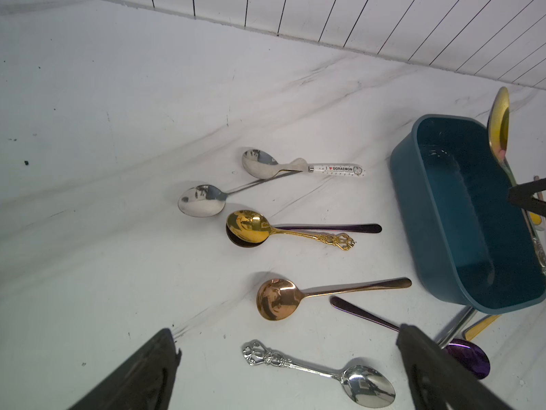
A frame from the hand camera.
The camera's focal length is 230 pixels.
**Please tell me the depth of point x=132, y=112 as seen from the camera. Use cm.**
28

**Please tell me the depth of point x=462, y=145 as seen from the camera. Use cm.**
35

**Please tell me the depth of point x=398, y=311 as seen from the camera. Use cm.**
29

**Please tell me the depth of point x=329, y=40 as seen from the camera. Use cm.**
39

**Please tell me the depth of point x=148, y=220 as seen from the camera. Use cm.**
25

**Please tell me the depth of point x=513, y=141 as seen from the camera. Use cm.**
46

